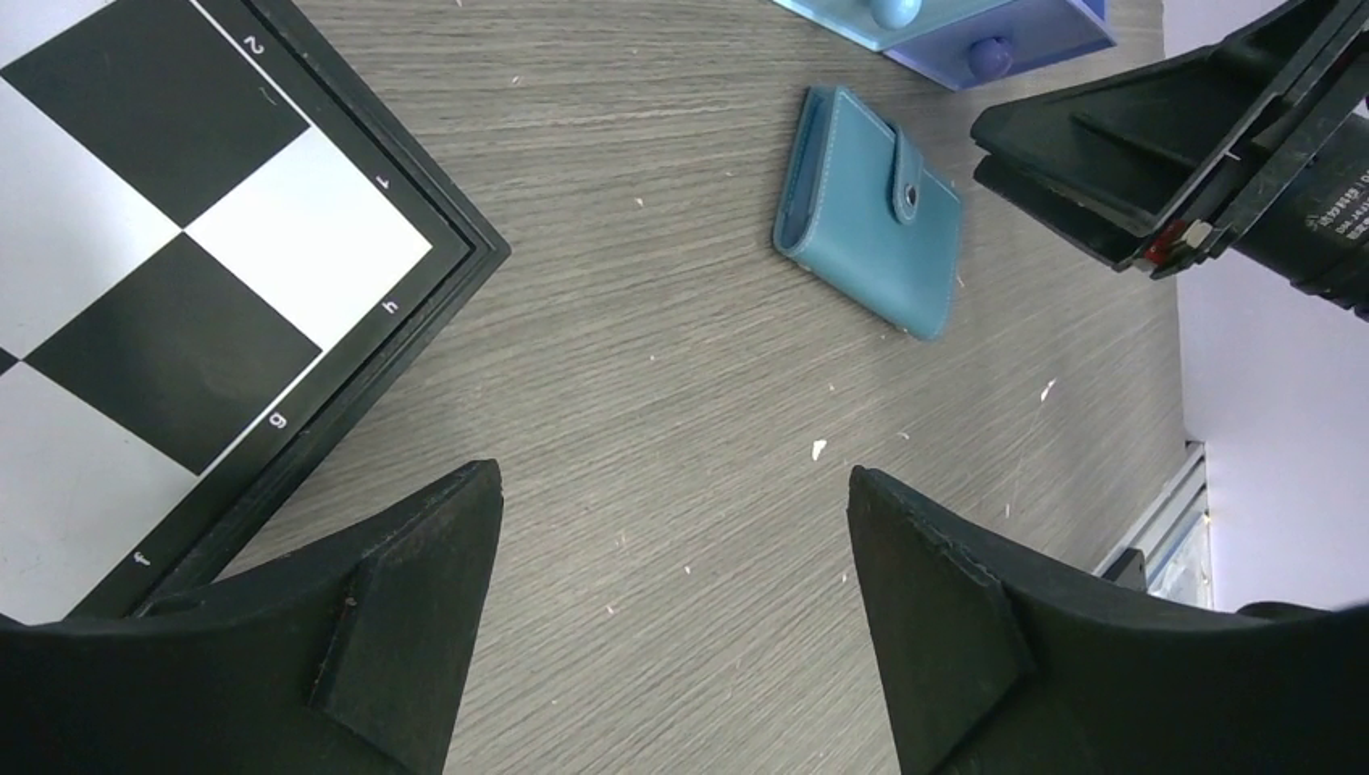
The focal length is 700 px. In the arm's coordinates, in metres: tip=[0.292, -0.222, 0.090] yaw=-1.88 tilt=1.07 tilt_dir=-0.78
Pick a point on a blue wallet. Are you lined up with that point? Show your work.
Blue wallet: at (867, 225)
Spot straight below the gripper: (508, 456)
Error right in the picture ≈ 0.147 m
Error up in the picture ≈ 0.090 m
Picture right, in the arm's axes = (cos(yaw), sin(yaw)) = (cos(-1.88), sin(-1.88)) = (-0.304, -0.953)
Picture up, in the arm's axes = (-sin(yaw), cos(yaw)) = (0.953, -0.304)
Move = error right × picture right + error up × picture up = 0.147 × (-0.304, -0.953) + 0.090 × (0.953, -0.304) = (0.041, -0.167) m
New position = tip + move = (0.292, -0.222) + (0.041, -0.167) = (0.333, -0.389) m
Length of the move = √(0.041² + (-0.167)²) = 0.172 m
Lined up (within 0.02 m)? 0.172 ≥ 0.02, so no
